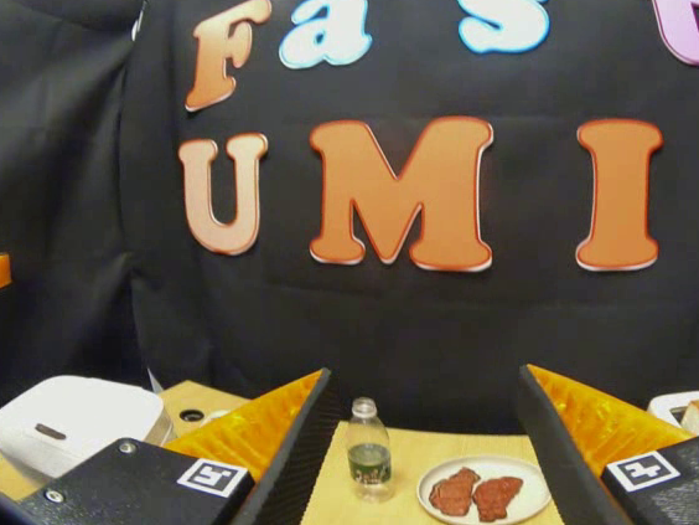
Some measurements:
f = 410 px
At what distance from the camera does point [198, 121] appear?
A) 0.325 m
B) 0.192 m
C) 0.552 m
D) 0.935 m
Answer:
D
the depth at point [422, 355]?
A) 0.122 m
B) 0.796 m
C) 0.229 m
D) 0.427 m
Answer:
B
distance from point [342, 319] to point [309, 176]?
A) 0.515 m
B) 0.348 m
Answer:
B
Which object has the greater depth, point [367, 355] or point [539, 128]?
A) point [539, 128]
B) point [367, 355]
Answer:
B
For my depth test, please say which of point [309, 176] and point [174, 31] is the farther object.
A) point [174, 31]
B) point [309, 176]
Answer:
A
Give me the range from the camera to point [342, 319].
A) 0.847 m
B) 1.805 m
C) 3.848 m
D) 0.397 m
Answer:
A
